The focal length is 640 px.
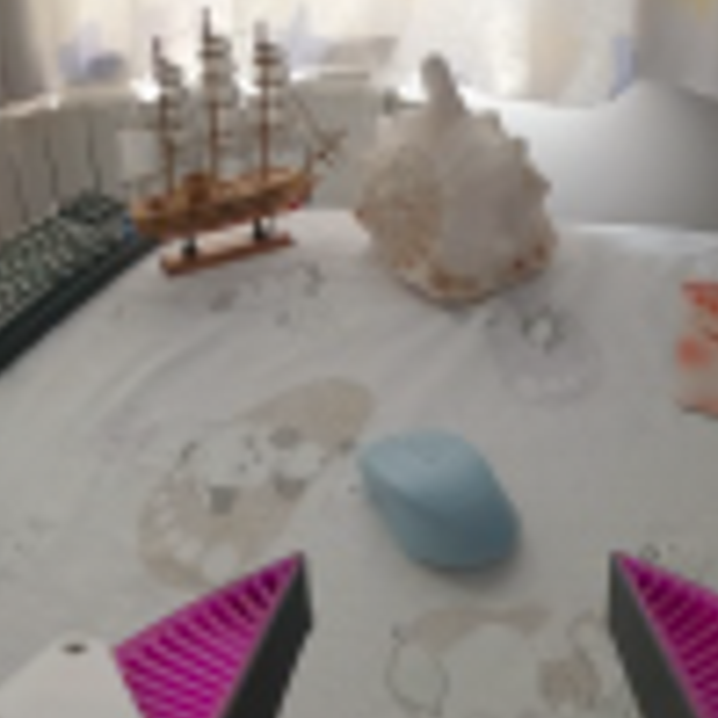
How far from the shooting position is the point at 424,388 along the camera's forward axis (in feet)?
1.430

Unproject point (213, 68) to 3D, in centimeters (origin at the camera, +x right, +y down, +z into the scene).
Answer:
(-12.9, -23.7, 48.3)

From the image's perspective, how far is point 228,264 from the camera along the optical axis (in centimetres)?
58.7

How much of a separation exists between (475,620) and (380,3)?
75.1cm

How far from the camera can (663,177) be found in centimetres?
79.5

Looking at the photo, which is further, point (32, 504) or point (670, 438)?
point (670, 438)

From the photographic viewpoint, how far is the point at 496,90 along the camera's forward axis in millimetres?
709

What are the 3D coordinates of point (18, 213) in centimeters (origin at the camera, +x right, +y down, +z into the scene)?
(-58.0, -22.7, 92.8)

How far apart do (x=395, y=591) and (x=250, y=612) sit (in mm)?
194

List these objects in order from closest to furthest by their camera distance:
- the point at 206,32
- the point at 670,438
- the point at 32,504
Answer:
the point at 32,504
the point at 670,438
the point at 206,32

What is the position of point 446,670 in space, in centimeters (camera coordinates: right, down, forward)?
(3.5, 14.5, 26.7)

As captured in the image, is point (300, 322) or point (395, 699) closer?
point (395, 699)

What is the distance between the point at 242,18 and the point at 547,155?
17.74 inches

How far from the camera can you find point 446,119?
0.503 meters

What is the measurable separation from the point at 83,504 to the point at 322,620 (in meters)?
0.163

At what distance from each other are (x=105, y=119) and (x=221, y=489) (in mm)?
669

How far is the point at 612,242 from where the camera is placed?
60.2cm

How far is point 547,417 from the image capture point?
405mm

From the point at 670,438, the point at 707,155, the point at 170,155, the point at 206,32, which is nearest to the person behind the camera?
the point at 670,438

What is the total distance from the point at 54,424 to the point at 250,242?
0.886ft

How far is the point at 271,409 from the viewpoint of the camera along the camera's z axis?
1.390 ft

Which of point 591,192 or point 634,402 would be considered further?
point 591,192

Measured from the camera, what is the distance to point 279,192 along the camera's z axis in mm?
575
